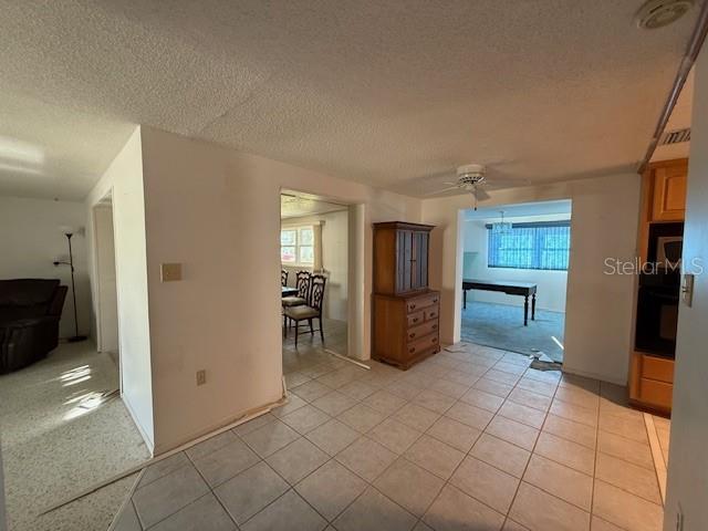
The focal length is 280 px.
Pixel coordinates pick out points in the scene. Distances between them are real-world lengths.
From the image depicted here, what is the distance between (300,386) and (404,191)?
275cm

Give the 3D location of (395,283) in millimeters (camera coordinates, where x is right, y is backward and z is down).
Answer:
(509, -3477, 224)

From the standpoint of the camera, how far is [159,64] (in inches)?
48.9

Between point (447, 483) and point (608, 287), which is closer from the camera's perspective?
point (447, 483)

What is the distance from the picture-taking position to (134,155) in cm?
196

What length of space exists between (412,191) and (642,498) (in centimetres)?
336

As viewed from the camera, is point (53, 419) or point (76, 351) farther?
point (76, 351)

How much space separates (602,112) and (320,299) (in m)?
3.72

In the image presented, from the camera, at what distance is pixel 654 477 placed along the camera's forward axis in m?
1.77

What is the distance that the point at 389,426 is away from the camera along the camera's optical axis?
2289 mm

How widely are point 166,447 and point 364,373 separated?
1936 millimetres

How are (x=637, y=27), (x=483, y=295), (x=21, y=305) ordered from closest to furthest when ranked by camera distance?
(x=637, y=27) < (x=21, y=305) < (x=483, y=295)

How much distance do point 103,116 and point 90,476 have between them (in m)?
2.22

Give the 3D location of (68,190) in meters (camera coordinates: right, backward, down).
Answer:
(-3.78, -3.75, -0.99)

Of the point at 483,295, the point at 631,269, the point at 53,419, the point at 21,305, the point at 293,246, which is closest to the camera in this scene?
the point at 53,419

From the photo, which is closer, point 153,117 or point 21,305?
point 153,117

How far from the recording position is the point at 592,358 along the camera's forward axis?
10.4ft

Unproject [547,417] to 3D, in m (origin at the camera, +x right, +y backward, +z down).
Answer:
(1.65, -2.42, 1.30)

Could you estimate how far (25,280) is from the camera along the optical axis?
12.5ft

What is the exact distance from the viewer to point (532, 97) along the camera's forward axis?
148cm

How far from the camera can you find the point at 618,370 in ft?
9.94

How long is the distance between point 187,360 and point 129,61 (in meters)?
1.81

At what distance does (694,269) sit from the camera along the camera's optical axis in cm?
102
